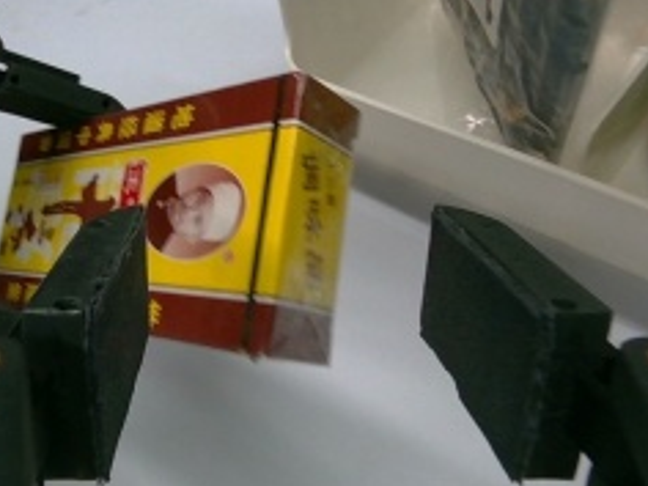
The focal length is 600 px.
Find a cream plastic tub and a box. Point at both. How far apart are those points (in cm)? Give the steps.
Cream plastic tub: pixel (374, 42), depth ≈ 32.2 cm
Box: pixel (229, 157), depth ≈ 13.5 cm
Offset in the image plane ≈ 10.9 cm
Depth offset = 32.2 - 13.5 = 18.7 cm
Straight-line distance = √(offset in the image plane² + depth offset²) = √(10.9² + 18.7²) = 21.6 cm
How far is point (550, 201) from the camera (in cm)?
20.9
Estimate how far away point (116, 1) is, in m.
0.454
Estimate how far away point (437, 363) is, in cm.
21.7
